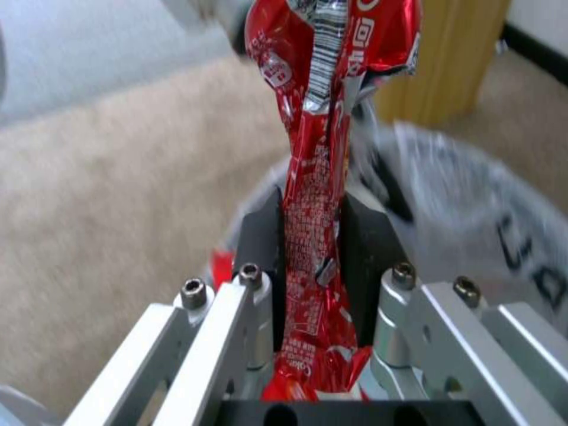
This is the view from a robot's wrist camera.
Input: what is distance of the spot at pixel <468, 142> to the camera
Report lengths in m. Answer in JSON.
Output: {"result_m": 0.830}
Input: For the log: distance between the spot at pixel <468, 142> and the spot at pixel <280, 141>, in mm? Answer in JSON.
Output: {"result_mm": 550}
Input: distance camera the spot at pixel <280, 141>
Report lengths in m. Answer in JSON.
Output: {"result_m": 0.860}
